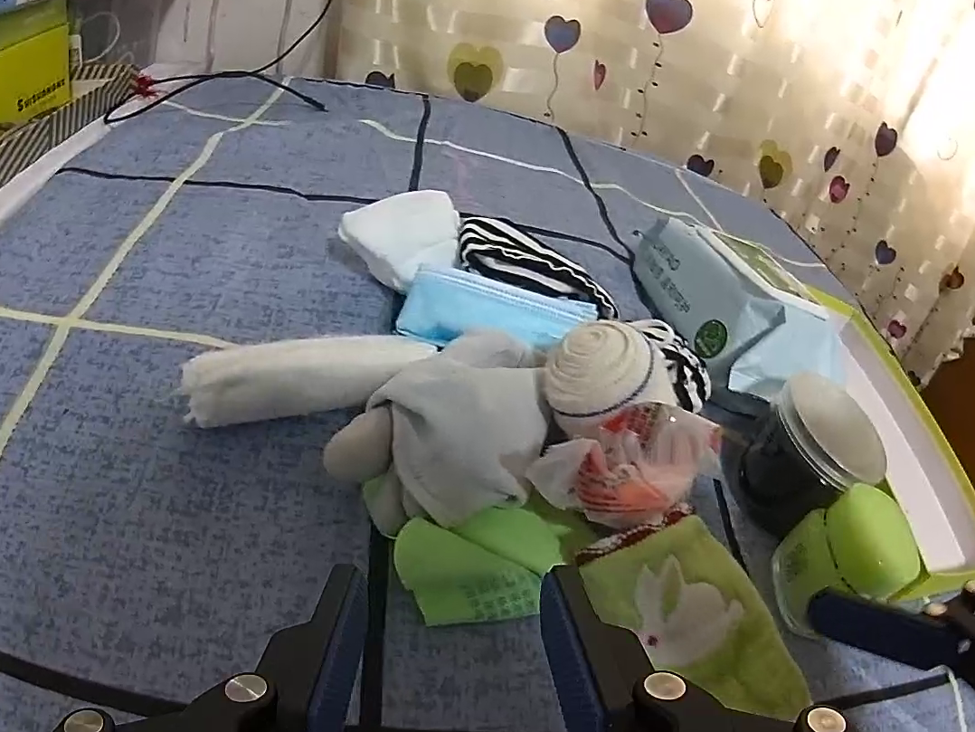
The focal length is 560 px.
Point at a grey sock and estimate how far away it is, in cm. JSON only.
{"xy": [452, 429], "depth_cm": 17.3}
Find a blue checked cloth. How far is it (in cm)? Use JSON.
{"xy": [108, 466], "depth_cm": 18.3}
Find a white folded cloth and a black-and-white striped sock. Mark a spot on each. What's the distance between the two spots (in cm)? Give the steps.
White folded cloth: pixel (402, 231), depth: about 26.4 cm
Black-and-white striped sock: pixel (525, 257), depth: about 25.8 cm
Offset in the image plane: about 6.2 cm
Depth offset = 26.4 - 25.8 = 0.6 cm
Total distance = sqrt(offset in the image plane^2 + depth offset^2) = sqrt(6.2^2 + 0.6^2) = 6.2 cm
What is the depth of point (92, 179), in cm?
30.4
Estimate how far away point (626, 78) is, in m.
0.605
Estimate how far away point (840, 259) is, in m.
0.814
